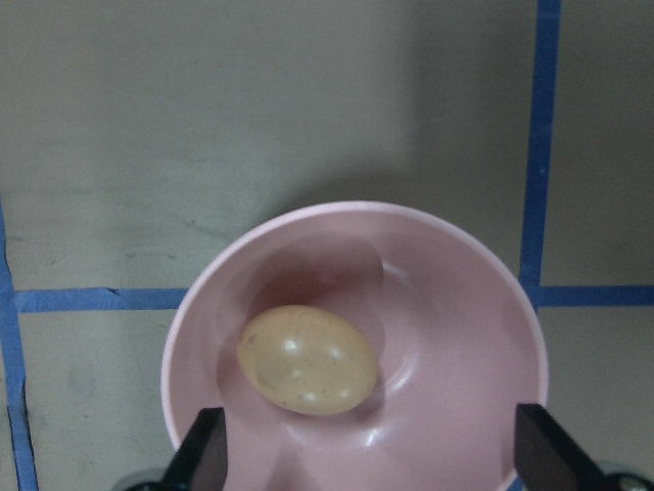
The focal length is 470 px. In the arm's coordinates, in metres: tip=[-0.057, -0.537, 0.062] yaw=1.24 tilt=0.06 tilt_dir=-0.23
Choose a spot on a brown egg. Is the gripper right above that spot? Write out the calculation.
Brown egg: at (310, 362)
Where the gripper would land: (360, 379)
Offset right in the picture: about -0.020 m
Offset up in the picture: about 0.008 m
Picture right, in the arm's axes = (cos(yaw), sin(yaw)) = (cos(1.24), sin(1.24)) = (0.325, 0.946)
Picture up, in the arm's axes = (-sin(yaw), cos(yaw)) = (-0.946, 0.325)
Move = offset right * picture right + offset up * picture up = -0.020 * (0.325, 0.946) + 0.008 * (-0.946, 0.325) = (-0.014, -0.016) m
Goal = tip + move = (-0.057, -0.537) + (-0.014, -0.016) = (-0.071, -0.553) m
Distance to move = sqrt((-0.014)^2 + (-0.016)^2) = 0.021 m
Lined up (within 0.02 m)? 0.021 >= 0.02, so no
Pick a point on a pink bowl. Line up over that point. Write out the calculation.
Pink bowl: at (446, 316)
Where the gripper would land: (360, 379)
Offset right in the picture: about 0.038 m
Offset up in the picture: about 0.021 m
Picture right, in the arm's axes = (cos(yaw), sin(yaw)) = (cos(1.24), sin(1.24)) = (0.325, 0.946)
Picture up, in the arm's axes = (-sin(yaw), cos(yaw)) = (-0.946, 0.325)
Move = offset right * picture right + offset up * picture up = 0.038 * (0.325, 0.946) + 0.021 * (-0.946, 0.325) = (-0.008, 0.043) m
Goal = tip + move = (-0.057, -0.537) + (-0.008, 0.043) = (-0.065, -0.494) m
Distance to move = sqrt((-0.008)^2 + 0.043^2) = 0.044 m
Lined up already (within 0.02 m)? 0.044 >= 0.02, so no
